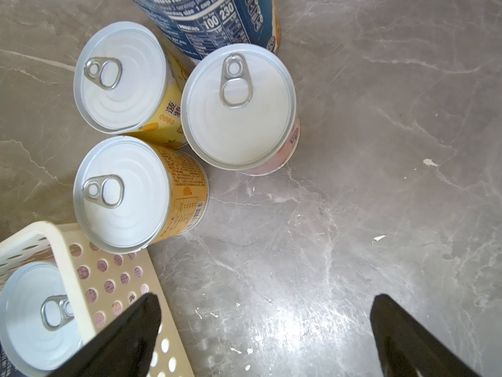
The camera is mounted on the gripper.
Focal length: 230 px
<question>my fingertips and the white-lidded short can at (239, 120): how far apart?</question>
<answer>0.100 metres</answer>
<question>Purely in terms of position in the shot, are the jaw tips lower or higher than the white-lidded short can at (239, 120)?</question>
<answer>lower</answer>
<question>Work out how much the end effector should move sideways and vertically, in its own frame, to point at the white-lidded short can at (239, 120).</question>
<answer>left: 0.014 metres; up: 0.053 metres</answer>
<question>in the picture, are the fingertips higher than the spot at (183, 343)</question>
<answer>yes</answer>
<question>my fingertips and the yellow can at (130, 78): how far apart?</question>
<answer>0.163 metres</answer>
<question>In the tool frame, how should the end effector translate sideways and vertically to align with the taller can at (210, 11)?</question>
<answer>left: 0.028 metres; up: 0.108 metres</answer>
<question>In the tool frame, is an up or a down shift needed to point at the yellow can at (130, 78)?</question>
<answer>up</answer>
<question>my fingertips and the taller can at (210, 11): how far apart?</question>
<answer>0.138 metres</answer>
